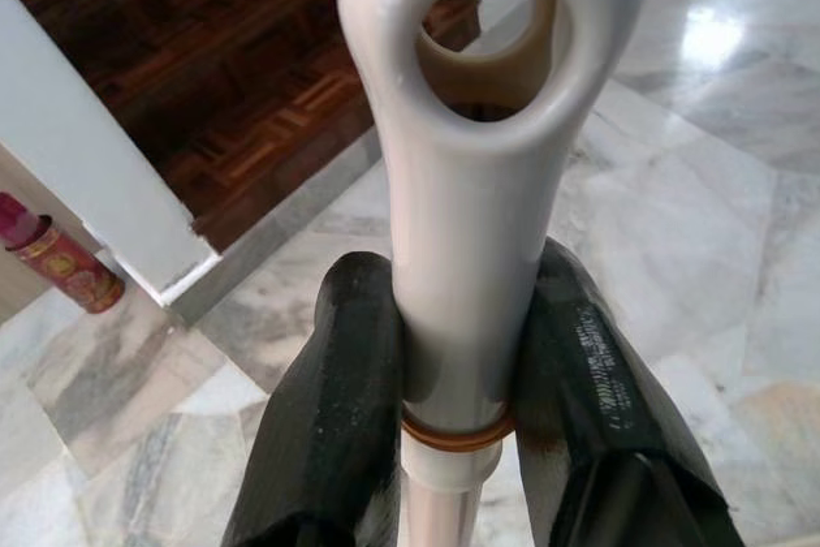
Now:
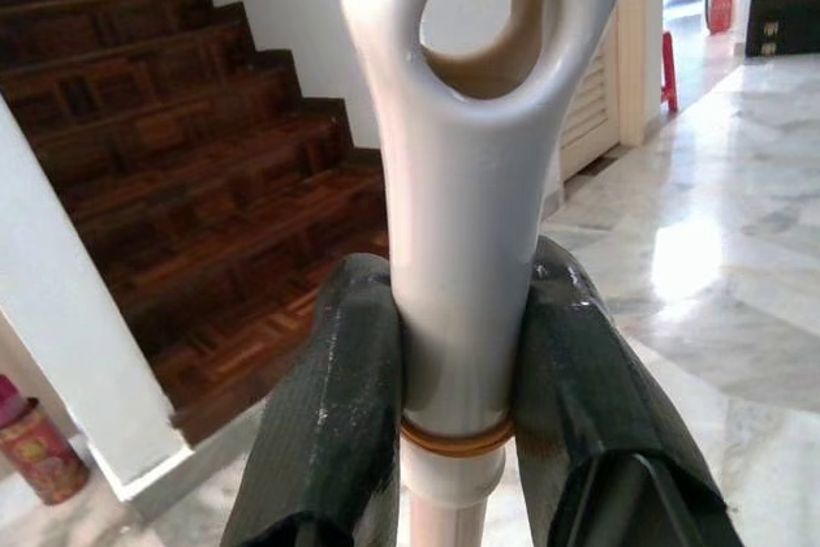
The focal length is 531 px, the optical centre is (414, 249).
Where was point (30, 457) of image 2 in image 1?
[61, 272]
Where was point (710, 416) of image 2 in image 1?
[756, 191]
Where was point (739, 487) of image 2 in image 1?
[782, 258]
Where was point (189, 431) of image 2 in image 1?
[213, 238]
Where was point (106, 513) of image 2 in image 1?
[150, 318]
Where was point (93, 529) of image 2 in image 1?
[141, 332]
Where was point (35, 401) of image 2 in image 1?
[49, 219]
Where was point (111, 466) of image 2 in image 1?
[143, 276]
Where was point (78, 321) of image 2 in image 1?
[67, 128]
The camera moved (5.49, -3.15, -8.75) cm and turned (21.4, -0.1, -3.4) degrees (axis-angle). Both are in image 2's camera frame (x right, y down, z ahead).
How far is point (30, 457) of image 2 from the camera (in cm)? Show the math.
In image 1: (61, 272)
Lens distortion: small
Without the rotation = (61, 272) rotated by (-21.4, 0.1, 3.4) degrees = (26, 460)
Disparity in x = 26 − 30 = -4 px, too small to triangulate
Depth by eye ≈ 108.5 cm
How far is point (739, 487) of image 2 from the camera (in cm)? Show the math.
In image 1: (782, 258)
Lens distortion: small
Without the rotation = (782, 258) rotated by (-21.4, 0.1, 3.4) degrees = (809, 493)
Disparity in x = 809 − 739 = 70 px
Pixels from centre = 809 − 414 = 395 px
Depth = (focal length × move right − pixels from centre × move ahead) / disparity = (531 × 5.49 − 395 × (-8.75)) / 70 = (2915.19 − (-3456.25)) / 70 = 6371.44 / 70 = 91.0 cm
